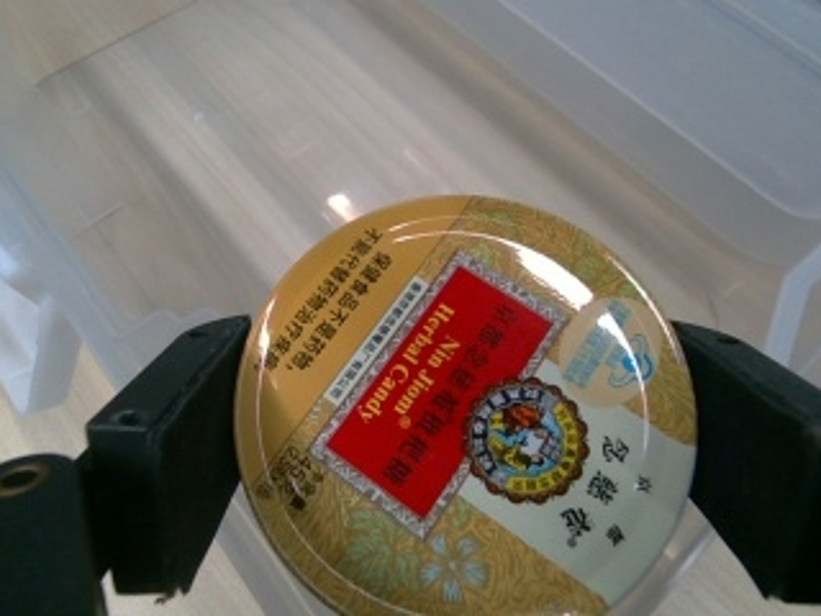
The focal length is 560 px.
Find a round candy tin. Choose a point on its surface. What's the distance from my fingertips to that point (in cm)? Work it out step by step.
Where the fingertips would meet: at (440, 340), depth ≈ 11.2 cm
Round candy tin: at (468, 411), depth ≈ 7.2 cm
Forward = object depth - fingertip depth = 7.2 - 11.2 = -4.0 cm
Right of the fingertips ≈ 0.0 cm
Down from the fingertips ≈ 0.7 cm
Total distance = √(forward² + right² + down²) = √((-4.0)² + 0.0² + 0.7²) = 4.1 cm
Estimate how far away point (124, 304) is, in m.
0.23
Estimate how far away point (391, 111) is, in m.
0.27
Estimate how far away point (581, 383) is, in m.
0.07
